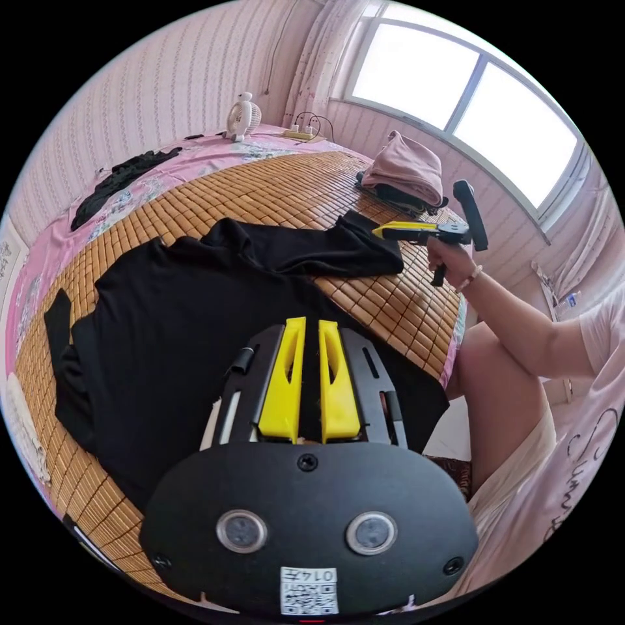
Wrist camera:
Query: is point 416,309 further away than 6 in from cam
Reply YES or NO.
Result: YES
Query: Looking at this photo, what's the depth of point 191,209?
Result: ~15.1 in
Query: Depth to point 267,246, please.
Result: ~13.9 in
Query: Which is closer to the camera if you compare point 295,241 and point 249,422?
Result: point 249,422
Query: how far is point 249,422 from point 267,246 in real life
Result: ~14.0 in
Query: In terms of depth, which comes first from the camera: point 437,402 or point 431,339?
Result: point 437,402
